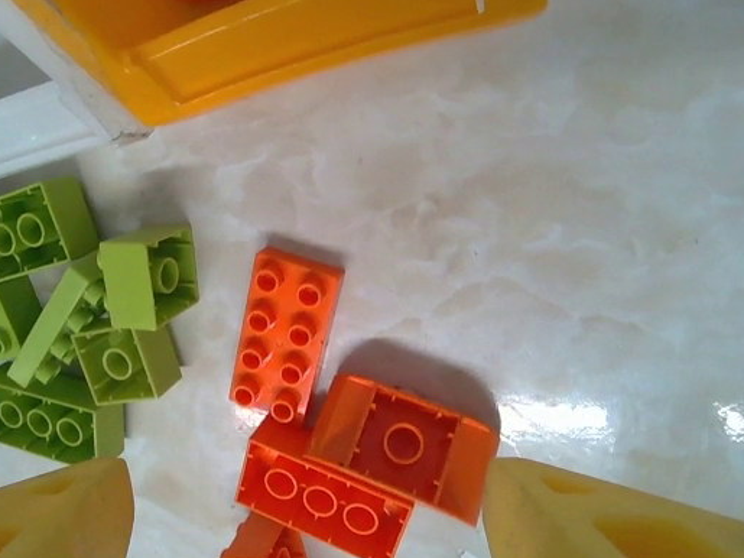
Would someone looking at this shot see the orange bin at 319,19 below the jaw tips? No.
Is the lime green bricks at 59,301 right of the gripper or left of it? Left, as far as I can tell.
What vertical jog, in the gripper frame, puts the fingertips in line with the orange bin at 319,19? The up/down offset of the orange bin at 319,19 from the tool axis, in the gripper frame, is 0.067 m up.
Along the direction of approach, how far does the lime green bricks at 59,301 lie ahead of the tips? Close to 0.116 m.
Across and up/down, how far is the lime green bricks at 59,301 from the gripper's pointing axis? It's 0.091 m left and 0.029 m down in the gripper's frame.
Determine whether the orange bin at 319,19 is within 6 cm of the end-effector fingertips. No.
